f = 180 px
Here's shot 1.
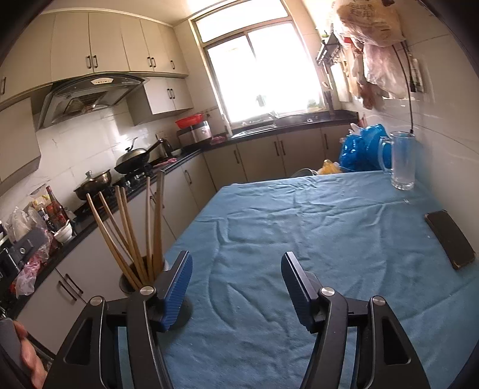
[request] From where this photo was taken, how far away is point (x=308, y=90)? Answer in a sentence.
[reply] Point (x=308, y=90) appears at a camera distance of 1.58 m.
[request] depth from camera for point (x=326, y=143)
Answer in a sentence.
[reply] From where the picture was taken, point (x=326, y=143) is about 1.28 m away.
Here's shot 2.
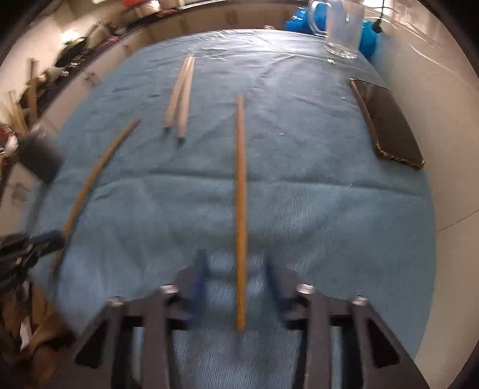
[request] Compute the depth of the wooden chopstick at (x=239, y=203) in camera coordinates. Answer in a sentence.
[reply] The image puts the wooden chopstick at (x=239, y=203) at a depth of 0.14 m.
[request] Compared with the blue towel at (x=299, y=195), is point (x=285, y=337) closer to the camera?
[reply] yes
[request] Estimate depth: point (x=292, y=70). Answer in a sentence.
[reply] Point (x=292, y=70) is at a depth of 0.22 m.
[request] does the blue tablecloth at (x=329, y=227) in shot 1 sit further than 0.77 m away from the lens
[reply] no
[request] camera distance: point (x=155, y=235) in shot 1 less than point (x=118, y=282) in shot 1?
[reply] yes
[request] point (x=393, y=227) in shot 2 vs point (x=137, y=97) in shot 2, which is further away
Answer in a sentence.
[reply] Of the two, point (x=393, y=227) in shot 2 and point (x=137, y=97) in shot 2, the farther is point (x=137, y=97) in shot 2.
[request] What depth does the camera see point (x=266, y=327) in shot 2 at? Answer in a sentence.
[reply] The range from the camera to point (x=266, y=327) in shot 2 is 0.11 m.
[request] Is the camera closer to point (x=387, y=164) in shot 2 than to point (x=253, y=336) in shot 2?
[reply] no
